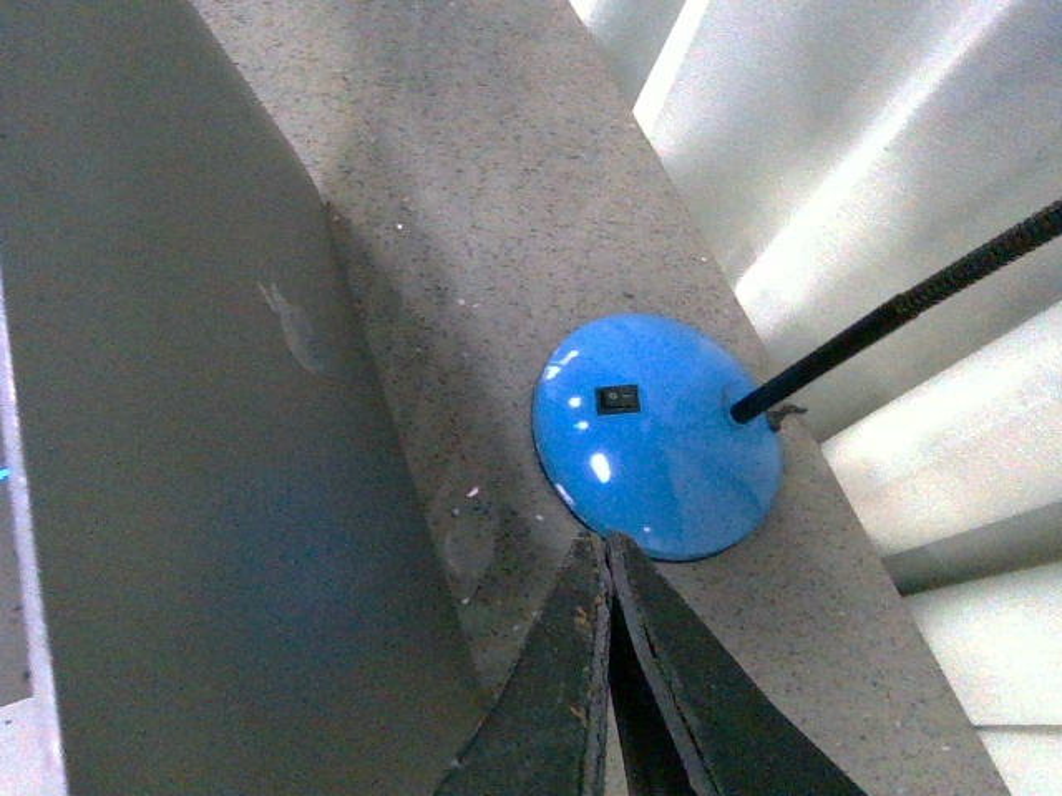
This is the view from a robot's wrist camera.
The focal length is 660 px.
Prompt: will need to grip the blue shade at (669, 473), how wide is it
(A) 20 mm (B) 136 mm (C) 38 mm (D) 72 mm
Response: (B) 136 mm

